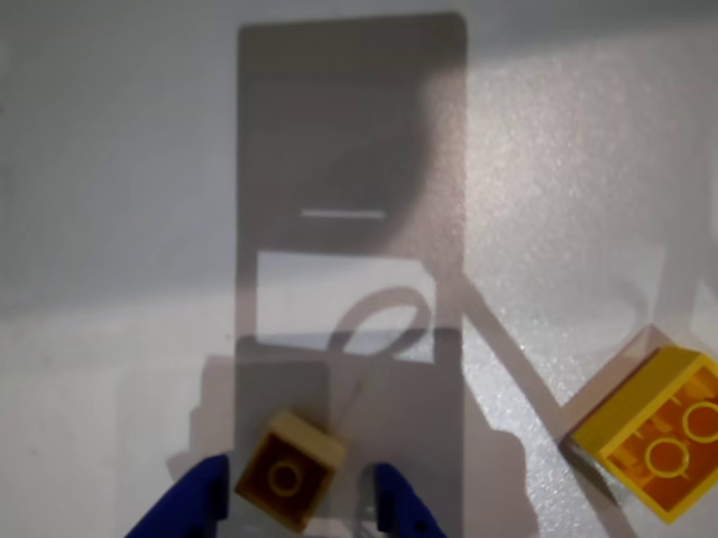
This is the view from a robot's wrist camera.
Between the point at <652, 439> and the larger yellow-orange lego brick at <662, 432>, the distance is 4 mm.
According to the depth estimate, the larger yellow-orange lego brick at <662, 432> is 113 mm from the camera.
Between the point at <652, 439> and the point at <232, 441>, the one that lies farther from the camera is the point at <232, 441>.
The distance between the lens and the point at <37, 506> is 148 mm.
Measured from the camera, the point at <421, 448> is 133 mm away.
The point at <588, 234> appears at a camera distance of 127 mm.
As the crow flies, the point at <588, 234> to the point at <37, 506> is 226 mm.
